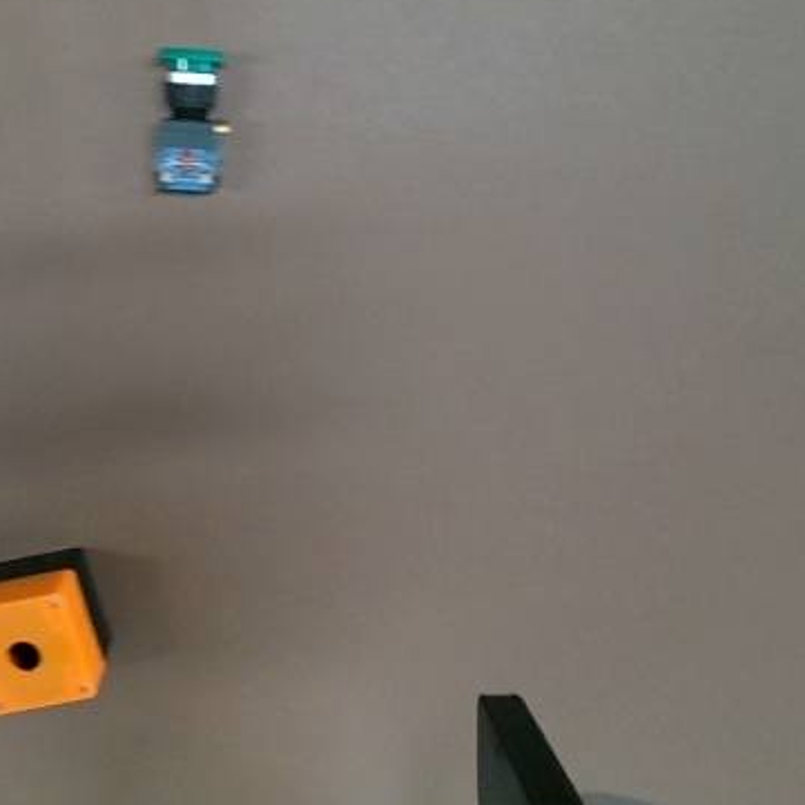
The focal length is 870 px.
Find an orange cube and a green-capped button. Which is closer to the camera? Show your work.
Orange cube: at (30, 638), depth ~ 54.2 cm
Green-capped button: at (192, 121), depth ~ 48.4 cm
Compare the depths: 48.4 < 54.2
Closer: green-capped button
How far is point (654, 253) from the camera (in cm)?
52.9
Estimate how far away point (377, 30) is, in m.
0.491
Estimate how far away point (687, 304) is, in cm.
53.9
